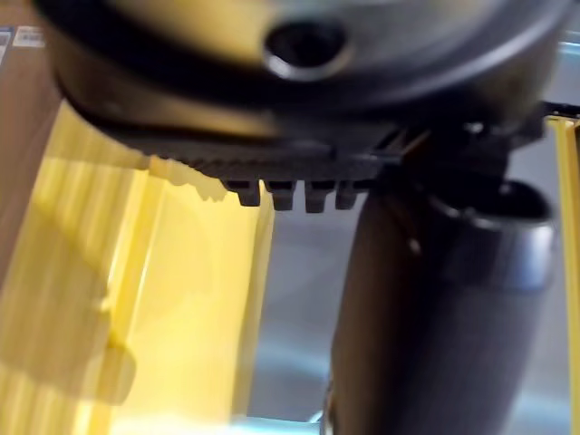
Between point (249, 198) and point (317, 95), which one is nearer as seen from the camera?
point (317, 95)

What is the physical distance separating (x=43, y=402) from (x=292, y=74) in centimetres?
14.5

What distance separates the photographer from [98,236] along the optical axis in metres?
0.116

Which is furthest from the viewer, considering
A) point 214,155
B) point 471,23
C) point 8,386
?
point 8,386

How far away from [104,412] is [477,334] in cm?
13.3

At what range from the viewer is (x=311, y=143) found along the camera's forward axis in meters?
0.052

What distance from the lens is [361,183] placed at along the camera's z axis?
0.088 m

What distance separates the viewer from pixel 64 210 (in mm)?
118

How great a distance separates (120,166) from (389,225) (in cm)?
12.4

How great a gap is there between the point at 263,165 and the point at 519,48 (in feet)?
0.163

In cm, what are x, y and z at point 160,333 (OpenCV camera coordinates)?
(-7.3, 5.2, 13.9)

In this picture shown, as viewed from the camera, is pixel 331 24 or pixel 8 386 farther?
pixel 8 386

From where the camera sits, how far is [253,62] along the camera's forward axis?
0.133 ft

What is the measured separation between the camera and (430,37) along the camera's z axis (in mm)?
39

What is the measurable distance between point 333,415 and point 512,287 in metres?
0.047

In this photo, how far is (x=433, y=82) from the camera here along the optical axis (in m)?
0.041

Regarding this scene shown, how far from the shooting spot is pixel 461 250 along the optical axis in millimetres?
41

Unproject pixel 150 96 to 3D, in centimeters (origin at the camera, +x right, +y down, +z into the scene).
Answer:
(-2.4, -2.2, 4.3)

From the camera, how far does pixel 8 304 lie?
109mm

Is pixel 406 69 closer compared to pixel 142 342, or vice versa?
pixel 406 69

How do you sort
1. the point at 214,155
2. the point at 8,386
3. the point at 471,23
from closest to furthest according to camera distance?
the point at 471,23, the point at 214,155, the point at 8,386

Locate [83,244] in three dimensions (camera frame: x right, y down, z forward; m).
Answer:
(-0.094, 0.005, 0.115)
